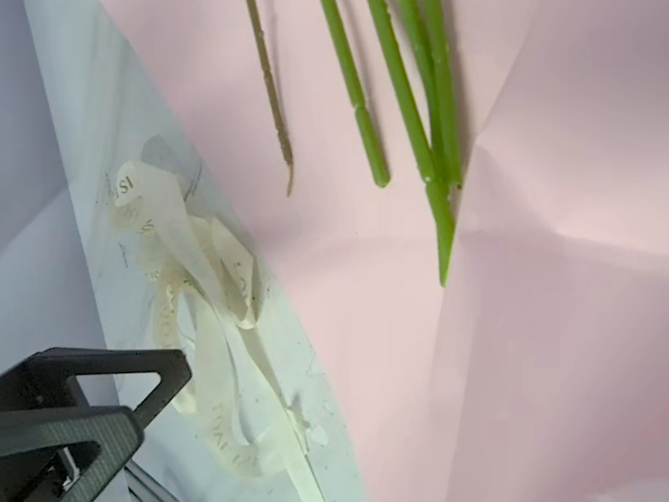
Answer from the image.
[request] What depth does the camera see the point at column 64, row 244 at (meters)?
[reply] 0.71 meters
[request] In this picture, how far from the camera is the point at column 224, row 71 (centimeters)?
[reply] 30 centimeters
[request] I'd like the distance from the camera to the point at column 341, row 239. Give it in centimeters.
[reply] 25 centimeters
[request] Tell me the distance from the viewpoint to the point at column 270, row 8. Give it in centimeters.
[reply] 25 centimeters
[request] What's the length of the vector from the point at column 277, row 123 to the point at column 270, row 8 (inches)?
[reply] 2 inches
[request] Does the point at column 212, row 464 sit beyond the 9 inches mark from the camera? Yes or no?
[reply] yes
